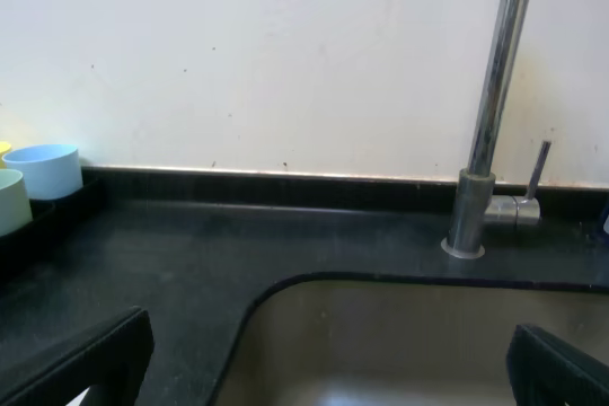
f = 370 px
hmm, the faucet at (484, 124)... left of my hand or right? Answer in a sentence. For alignment with the faucet at (484, 124), the direction of travel is right.
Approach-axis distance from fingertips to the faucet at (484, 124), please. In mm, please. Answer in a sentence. To be level with the faucet at (484, 124), the gripper must still advance 299 mm.
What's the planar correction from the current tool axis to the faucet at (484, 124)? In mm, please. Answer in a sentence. In gripper coordinates, pointing the fingers straight at the faucet at (484, 124) calls for a shift of 150 mm right and 27 mm down.
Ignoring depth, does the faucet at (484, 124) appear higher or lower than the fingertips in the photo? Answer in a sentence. In the photo, the faucet at (484, 124) appears higher than the fingertips.
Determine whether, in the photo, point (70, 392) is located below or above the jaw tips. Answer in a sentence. Point (70, 392) appears below the jaw tips in the photo.
